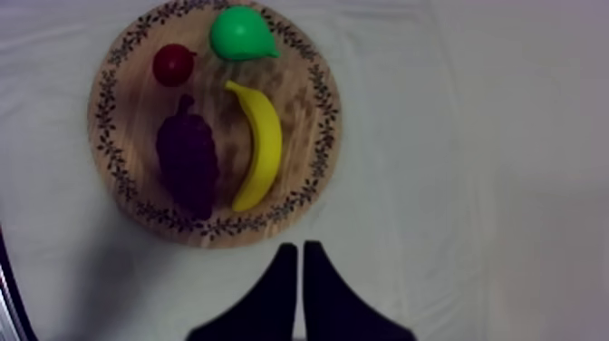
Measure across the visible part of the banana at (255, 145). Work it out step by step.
Actual size ~ 12.8 cm
Endpoints: (253, 88), (259, 203)
Size in pixels = sqrt((259 - 253)**2 + (203 - 88)**2) = 115 px
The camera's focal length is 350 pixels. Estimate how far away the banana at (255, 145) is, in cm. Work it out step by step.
Distance from the camera = focal length * actual size / size in pixels = 350 * 12.8 / 115 = 39.0 cm
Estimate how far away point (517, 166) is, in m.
0.481
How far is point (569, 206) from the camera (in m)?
0.412
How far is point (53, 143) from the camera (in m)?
0.309
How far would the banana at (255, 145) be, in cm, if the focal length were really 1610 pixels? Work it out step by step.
Distance from the camera = focal length * actual size / size in pixels = 1610 * 12.8 / 115 = 179.2 cm
